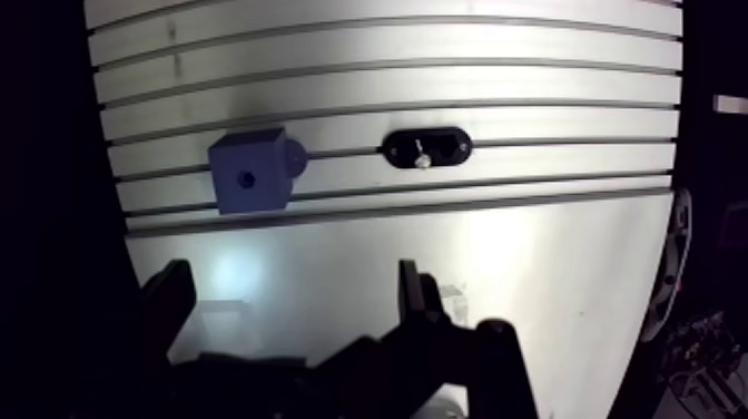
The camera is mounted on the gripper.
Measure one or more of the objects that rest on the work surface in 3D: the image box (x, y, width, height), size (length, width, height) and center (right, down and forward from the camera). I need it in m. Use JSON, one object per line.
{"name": "blue plastic block", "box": [208, 128, 99, 86], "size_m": [0.093, 0.081, 0.067], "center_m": [-0.125, -0.048, 0.460]}

